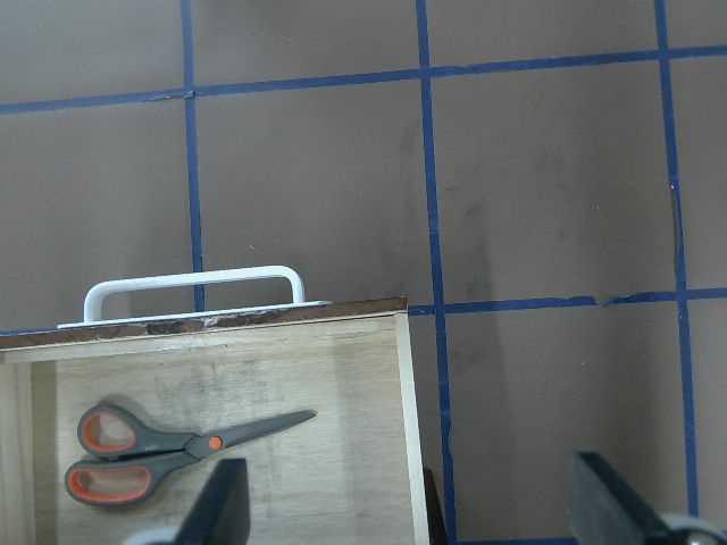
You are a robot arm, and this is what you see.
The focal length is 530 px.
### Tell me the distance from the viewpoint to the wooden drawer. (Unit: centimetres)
40.4

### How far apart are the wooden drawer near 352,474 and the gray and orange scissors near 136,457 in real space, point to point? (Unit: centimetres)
16.9

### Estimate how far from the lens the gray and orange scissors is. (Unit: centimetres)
40.9

